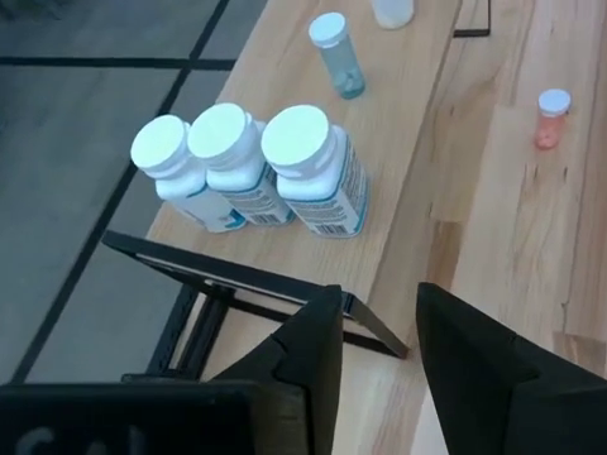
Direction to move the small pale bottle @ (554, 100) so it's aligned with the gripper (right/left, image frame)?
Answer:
left
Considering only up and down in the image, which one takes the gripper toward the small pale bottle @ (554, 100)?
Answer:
up
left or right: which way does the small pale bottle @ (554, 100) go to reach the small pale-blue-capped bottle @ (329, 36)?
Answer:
left
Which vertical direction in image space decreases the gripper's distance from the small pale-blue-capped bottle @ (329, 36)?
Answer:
up
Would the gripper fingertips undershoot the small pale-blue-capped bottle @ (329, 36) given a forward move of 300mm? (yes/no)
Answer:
no
